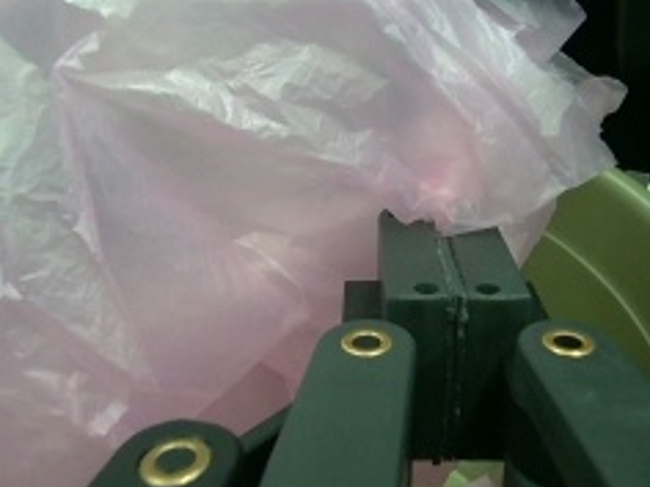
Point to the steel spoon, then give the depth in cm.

not found

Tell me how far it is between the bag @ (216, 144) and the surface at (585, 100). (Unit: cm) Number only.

7.4

